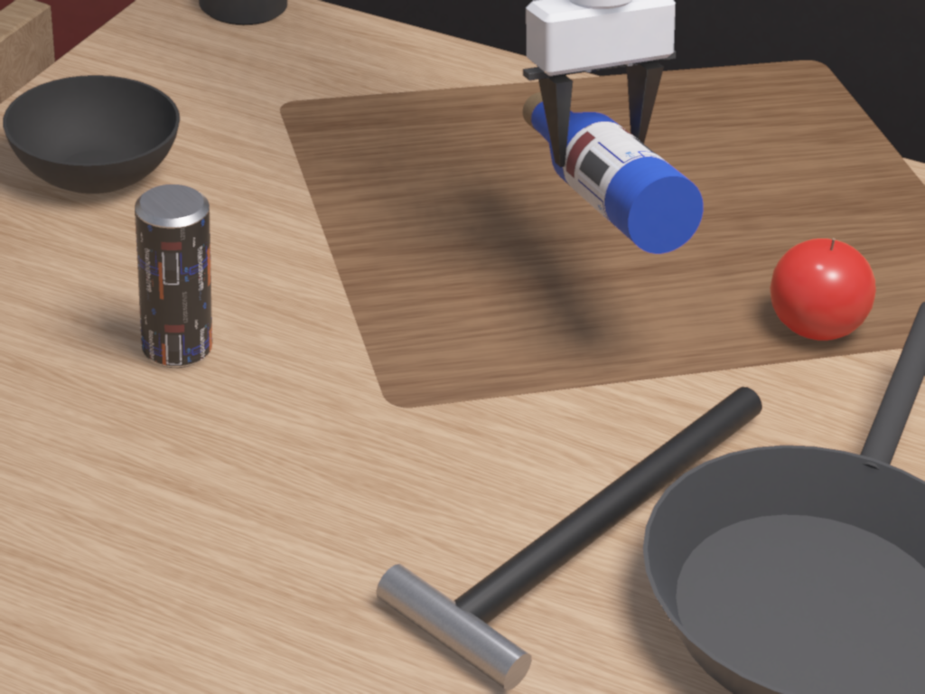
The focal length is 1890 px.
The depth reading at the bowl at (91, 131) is 164 centimetres.
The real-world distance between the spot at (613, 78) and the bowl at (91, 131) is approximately 50 centimetres.
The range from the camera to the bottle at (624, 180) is 136 centimetres.
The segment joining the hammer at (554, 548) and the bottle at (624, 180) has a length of 28 centimetres.
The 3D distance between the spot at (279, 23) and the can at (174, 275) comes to 56 centimetres.
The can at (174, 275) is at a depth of 135 centimetres.
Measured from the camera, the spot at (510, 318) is 149 centimetres away.
